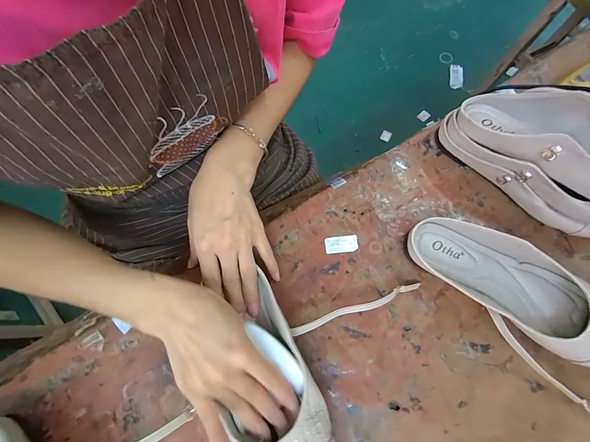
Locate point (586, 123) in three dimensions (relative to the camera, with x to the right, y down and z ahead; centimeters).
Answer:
(32.2, -10.7, 30.9)

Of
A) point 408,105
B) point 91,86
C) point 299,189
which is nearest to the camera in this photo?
point 91,86

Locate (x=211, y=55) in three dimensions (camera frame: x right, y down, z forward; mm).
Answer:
(-63, -125, 216)

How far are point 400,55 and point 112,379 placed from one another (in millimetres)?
1665

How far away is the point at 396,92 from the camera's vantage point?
1.319m

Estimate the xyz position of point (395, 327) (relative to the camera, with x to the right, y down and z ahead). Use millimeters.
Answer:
(114, 120, 320)

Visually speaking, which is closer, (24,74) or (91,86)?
(24,74)

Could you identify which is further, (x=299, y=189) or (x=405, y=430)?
(x=299, y=189)

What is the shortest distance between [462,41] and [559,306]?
1.615m

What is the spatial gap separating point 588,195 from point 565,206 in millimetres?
26

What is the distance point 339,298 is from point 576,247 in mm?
302

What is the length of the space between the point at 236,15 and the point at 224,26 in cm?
1.1

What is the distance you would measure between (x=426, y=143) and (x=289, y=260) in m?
0.251

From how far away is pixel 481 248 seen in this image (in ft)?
1.082

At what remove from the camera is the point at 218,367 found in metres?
0.241

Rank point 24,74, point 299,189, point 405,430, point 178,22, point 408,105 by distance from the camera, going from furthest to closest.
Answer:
point 408,105, point 299,189, point 405,430, point 178,22, point 24,74

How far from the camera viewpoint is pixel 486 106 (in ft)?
1.136

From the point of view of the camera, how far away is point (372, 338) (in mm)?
317

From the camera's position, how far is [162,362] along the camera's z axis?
31.6 centimetres

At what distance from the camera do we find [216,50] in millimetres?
215

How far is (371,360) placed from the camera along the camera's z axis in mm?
309

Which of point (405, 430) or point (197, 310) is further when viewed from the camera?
point (405, 430)

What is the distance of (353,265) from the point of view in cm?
34.3
